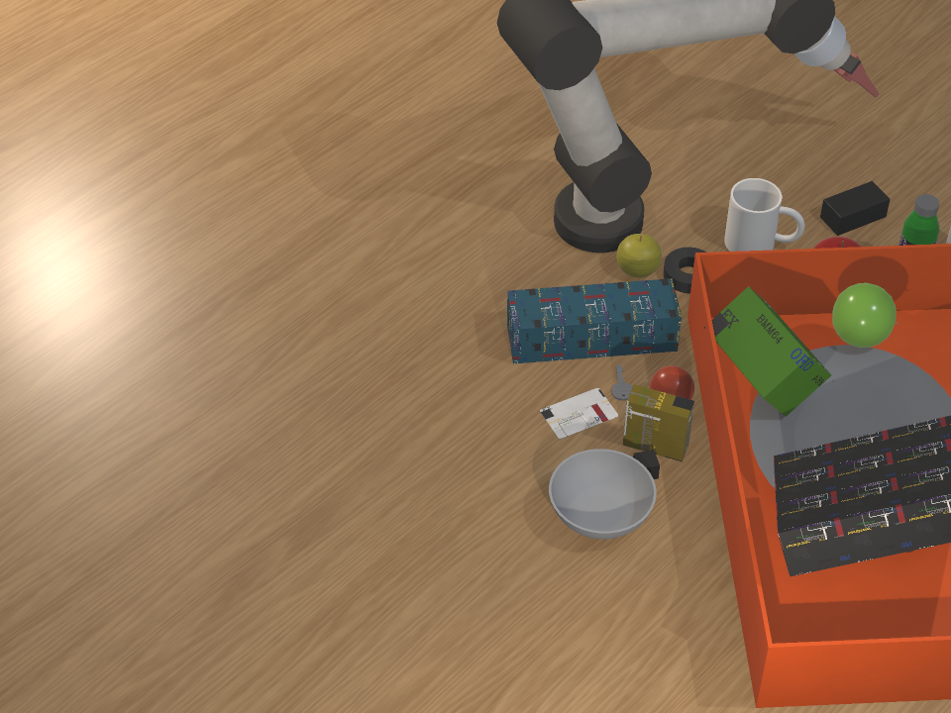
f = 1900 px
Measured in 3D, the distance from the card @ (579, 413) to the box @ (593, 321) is 0.12 m.
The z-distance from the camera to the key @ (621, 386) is 2.43 m.
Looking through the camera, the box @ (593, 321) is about 2.42 m away.
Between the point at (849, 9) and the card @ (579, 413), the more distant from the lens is the point at (849, 9).
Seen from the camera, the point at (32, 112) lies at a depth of 2.79 m.
